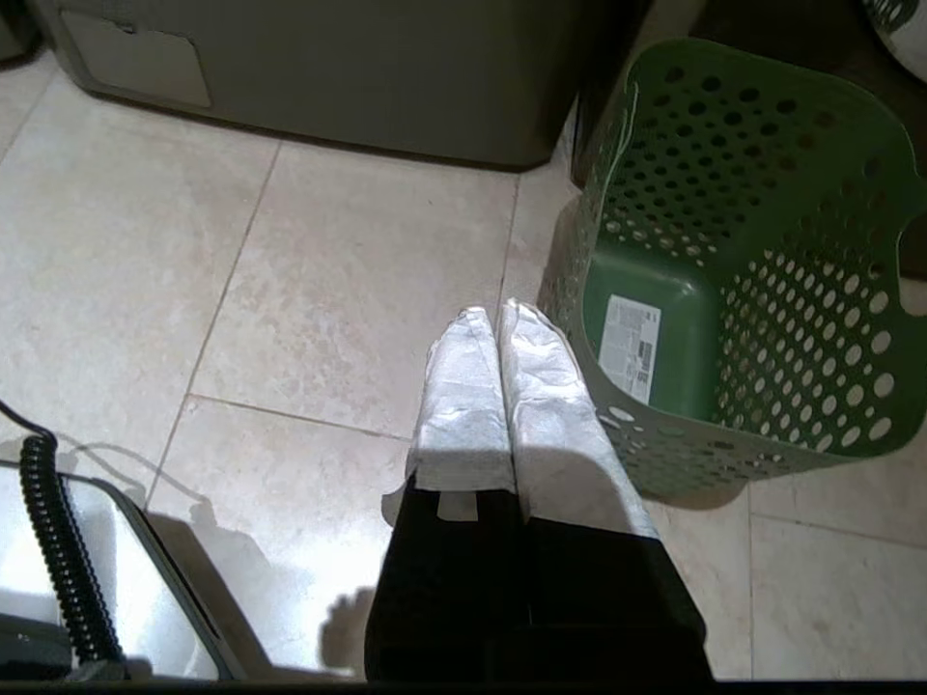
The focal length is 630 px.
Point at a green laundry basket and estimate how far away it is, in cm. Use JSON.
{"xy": [756, 194], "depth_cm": 70.7}
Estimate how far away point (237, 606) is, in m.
0.622
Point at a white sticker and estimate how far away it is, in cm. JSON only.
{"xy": [632, 319], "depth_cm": 80.9}
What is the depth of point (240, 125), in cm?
86.0
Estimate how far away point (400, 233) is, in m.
0.821
